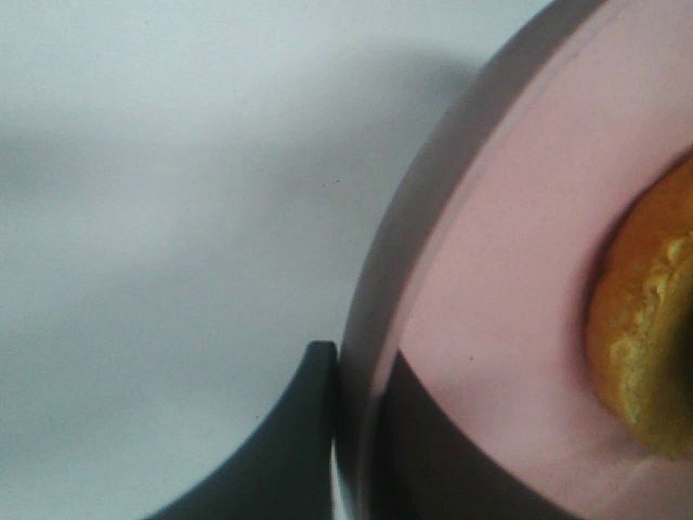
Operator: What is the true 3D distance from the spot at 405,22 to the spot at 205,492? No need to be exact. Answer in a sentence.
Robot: The estimated distance from the spot at 205,492 to the spot at 405,22 is 219mm.
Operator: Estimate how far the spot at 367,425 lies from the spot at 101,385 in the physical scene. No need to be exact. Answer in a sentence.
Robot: From the spot at 101,385 to the spot at 367,425 it is 164mm.
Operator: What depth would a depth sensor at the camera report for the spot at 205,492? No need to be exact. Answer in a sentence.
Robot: The spot at 205,492 has a depth from the camera of 64mm.
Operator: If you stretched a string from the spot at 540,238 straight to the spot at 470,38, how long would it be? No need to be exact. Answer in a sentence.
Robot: The distance of the spot at 540,238 from the spot at 470,38 is about 172mm.
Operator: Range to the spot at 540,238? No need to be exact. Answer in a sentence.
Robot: The depth at the spot at 540,238 is 122mm.
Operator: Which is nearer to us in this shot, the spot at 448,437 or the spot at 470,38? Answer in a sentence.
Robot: When the spot at 448,437 and the spot at 470,38 are compared by distance to the camera, the closer is the spot at 448,437.
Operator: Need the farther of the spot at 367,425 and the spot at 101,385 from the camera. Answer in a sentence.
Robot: Given the spot at 367,425 and the spot at 101,385, the farther one from the lens is the spot at 101,385.
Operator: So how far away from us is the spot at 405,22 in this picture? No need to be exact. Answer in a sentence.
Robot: The picture puts the spot at 405,22 at a depth of 239mm.
